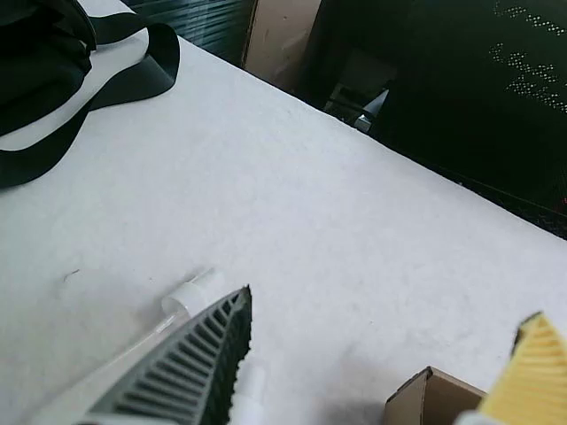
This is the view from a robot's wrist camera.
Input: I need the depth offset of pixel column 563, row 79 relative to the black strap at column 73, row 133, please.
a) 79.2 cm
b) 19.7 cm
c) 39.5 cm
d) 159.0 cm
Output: b)
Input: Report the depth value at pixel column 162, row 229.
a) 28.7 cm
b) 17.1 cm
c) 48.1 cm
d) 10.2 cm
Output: a)
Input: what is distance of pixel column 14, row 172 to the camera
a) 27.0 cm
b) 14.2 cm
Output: a)
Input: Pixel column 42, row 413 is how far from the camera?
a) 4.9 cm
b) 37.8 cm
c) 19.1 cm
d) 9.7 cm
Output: c)
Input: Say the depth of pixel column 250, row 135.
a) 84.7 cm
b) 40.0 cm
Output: b)
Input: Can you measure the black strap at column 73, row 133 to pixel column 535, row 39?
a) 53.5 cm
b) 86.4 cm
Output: a)
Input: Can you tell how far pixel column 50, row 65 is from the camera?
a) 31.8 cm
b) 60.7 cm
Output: a)
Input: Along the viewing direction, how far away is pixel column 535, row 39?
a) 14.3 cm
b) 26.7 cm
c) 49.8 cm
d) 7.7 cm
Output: c)
